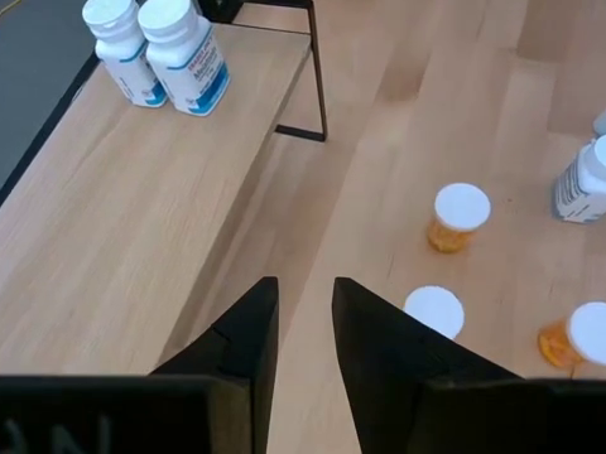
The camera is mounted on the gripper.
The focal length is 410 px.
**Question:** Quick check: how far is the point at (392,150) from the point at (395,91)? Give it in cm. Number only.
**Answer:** 8.9

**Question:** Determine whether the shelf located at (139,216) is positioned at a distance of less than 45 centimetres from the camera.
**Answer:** yes

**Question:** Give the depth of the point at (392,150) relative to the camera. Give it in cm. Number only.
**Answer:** 48.0

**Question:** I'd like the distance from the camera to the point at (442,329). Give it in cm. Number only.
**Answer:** 32.6

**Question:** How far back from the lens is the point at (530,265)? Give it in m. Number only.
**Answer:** 0.405

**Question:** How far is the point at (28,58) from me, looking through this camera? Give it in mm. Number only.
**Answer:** 1896

